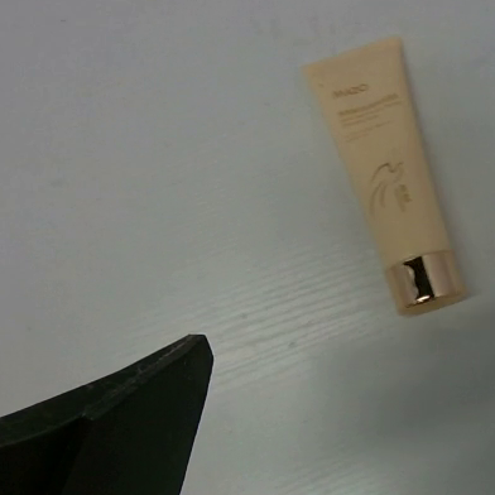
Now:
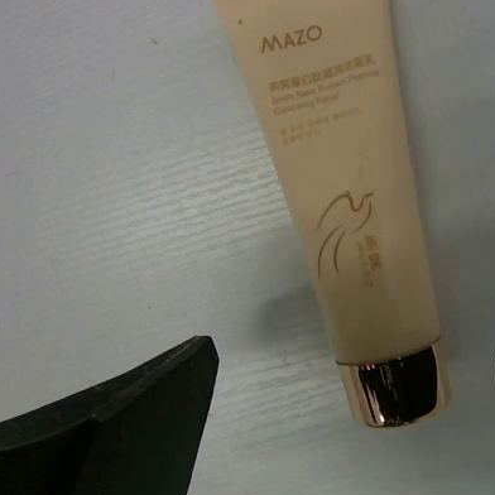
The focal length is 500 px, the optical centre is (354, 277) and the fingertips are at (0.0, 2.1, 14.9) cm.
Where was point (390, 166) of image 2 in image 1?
[412, 148]
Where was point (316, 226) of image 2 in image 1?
[368, 183]
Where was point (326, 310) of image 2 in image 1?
[375, 232]
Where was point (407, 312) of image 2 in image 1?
[429, 228]
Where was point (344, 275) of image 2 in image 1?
[387, 208]
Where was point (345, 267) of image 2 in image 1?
[388, 203]
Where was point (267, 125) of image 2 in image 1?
[337, 134]
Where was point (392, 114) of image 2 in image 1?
[411, 123]
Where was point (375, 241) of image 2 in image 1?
[406, 188]
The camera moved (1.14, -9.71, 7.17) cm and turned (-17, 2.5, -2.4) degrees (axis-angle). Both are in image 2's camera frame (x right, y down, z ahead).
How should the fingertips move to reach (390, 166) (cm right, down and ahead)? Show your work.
In image 1: (412, 148)
Lens distortion: small
With the camera's turn undone = (412, 148) rotated by (17, -2.5, 2.4) degrees = (406, -25)
Disparity in y = -25 - 166 = -191 px
Pixels from centre = -25 - 277 = -302 px
Depth = (focal length * move down - pixels from centre * move ahead) / disparity = (500 * (-9.71) - (-302) * 7.17) / (-191) = (-4855 - (-2165.34)) / (-191) = -2689.66 / (-191) = 14.1 cm
Right of the camera = (x - centre x) * depth / focal length = (390 - 354) * 14.1 / 500 = 1.0 cm
Down from the camera = (y - centre y) * depth / focal length = (166 - 277) * 14.1 / 500 = -3.1 cm
Offset = (right, down, depth) - fingertips = (1.0, -3.1, 14.1) - (0.0, 2.1, 14.9) = (1.0, -5.2, -0.8) cm
Between the fingers? no
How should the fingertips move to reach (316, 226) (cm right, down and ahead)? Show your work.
In image 1: (368, 183)
Lens distortion: small
With the camera's turn undone = (368, 183) rotated by (17, -2.5, 2.4) degrees = (354, 15)
Disparity in y = 15 - 226 = -211 px
Pixels from centre = 15 - 277 = -262 px
Depth = (focal length * move down - pixels from centre * move ahead) / disparity = (500 * (-9.71) - (-262) * 7.17) / (-211) = (-4855 - (-1878.54)) / (-211) = -2976.46 / (-211) = 14.1 cm
Right of the camera = (x - centre x) * depth / focal length = (316 - 354) * 14.1 / 500 = -1.1 cm
Down from the camera = (y - centre y) * depth / focal length = (226 - 277) * 14.1 / 500 = -1.4 cm
Offset = (right, down, depth) - fingertips = (-1.1, -1.4, 14.1) - (0.0, 2.1, 14.9) = (-1.1, -3.5, -0.8) cm
Between the fingers? no
